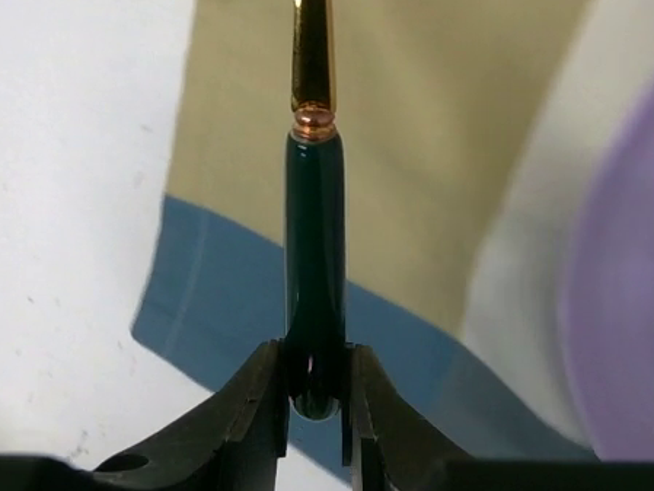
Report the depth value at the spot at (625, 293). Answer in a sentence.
The distance from the camera to the spot at (625, 293) is 174 millimeters.
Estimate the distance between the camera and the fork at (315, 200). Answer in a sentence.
In camera coordinates, the fork at (315, 200) has a depth of 111 millimeters.
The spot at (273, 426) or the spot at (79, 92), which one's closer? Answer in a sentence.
For the spot at (79, 92) versus the spot at (273, 426), closer to the camera is the spot at (273, 426).
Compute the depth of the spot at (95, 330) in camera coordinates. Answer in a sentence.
Relative to the camera, the spot at (95, 330) sits at a depth of 327 millimeters.
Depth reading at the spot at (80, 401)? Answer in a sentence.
The depth of the spot at (80, 401) is 354 millimeters.
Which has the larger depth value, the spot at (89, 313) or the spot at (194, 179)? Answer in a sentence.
When the spot at (89, 313) and the spot at (194, 179) are compared by camera distance, the farther is the spot at (89, 313).
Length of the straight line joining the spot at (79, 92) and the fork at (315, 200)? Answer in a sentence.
Measured point to point, the spot at (79, 92) and the fork at (315, 200) are 220 millimeters apart.
